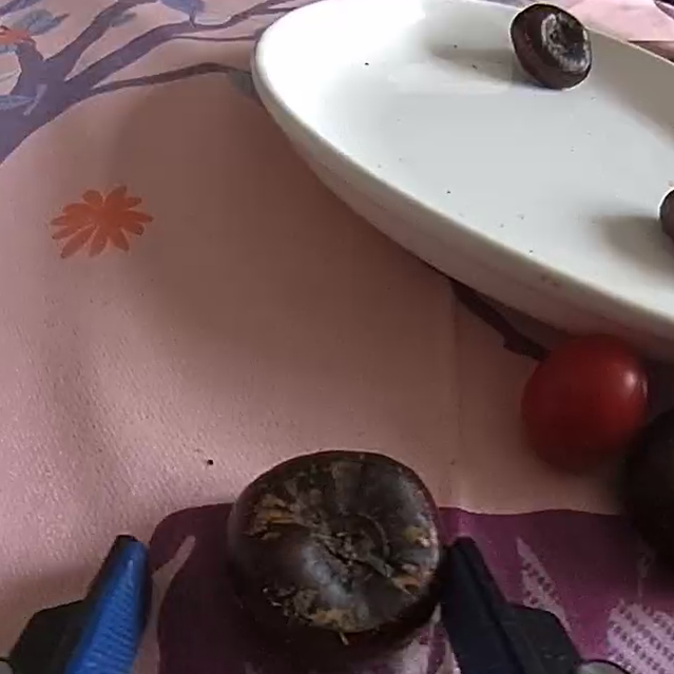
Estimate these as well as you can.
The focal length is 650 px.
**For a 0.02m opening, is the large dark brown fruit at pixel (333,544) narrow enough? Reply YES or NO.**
NO.

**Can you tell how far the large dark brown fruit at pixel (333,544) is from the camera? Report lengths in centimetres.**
10.7cm.

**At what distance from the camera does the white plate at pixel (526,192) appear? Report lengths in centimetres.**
20.7cm.

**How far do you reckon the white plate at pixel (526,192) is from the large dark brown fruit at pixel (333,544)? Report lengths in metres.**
0.157m.

